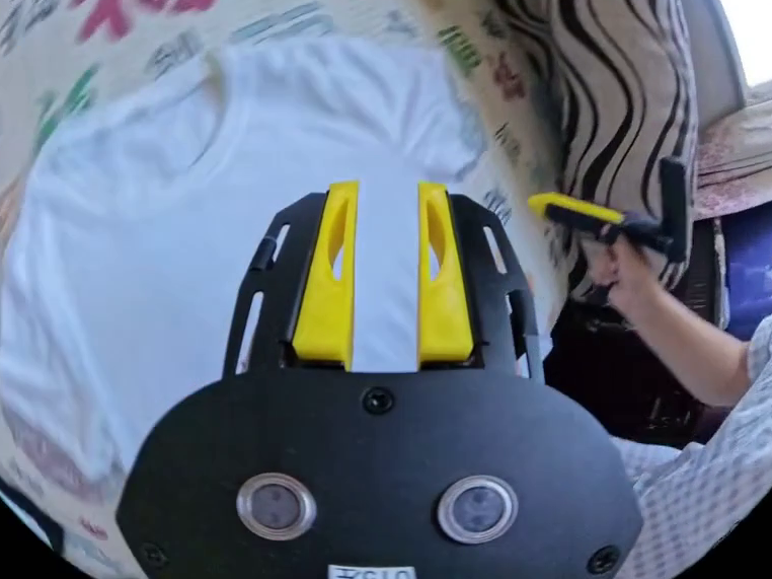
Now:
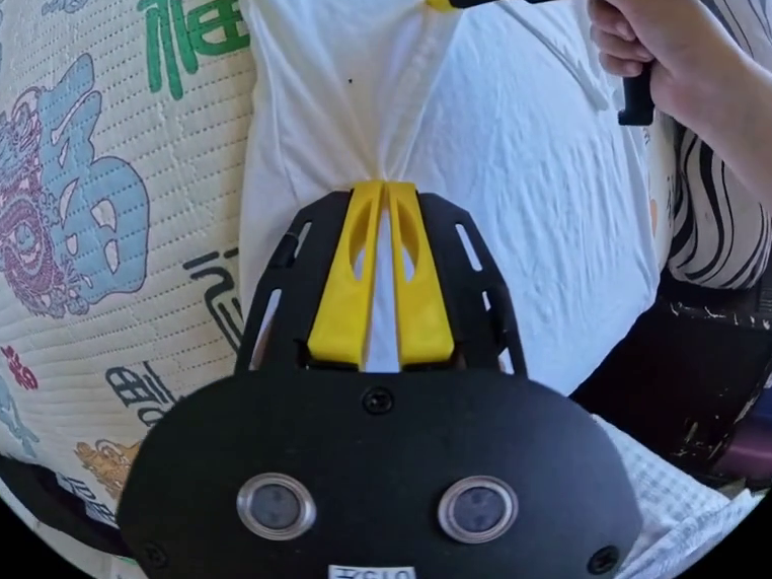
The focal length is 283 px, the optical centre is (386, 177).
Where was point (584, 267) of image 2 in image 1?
hidden
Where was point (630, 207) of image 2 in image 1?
hidden
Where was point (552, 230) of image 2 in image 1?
hidden
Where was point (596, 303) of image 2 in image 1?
hidden
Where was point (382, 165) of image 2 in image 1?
hidden
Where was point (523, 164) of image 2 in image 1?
hidden
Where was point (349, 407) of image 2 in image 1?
on the gripper
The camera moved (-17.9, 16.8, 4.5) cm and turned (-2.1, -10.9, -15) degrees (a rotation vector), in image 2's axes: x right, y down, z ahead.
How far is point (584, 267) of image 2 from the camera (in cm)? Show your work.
Match in image 1: hidden, so can't triangulate
Estimated depth ~ 25.1 cm
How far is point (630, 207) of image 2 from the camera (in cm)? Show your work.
Match in image 1: hidden, so can't triangulate
Estimated depth ~ 29.6 cm
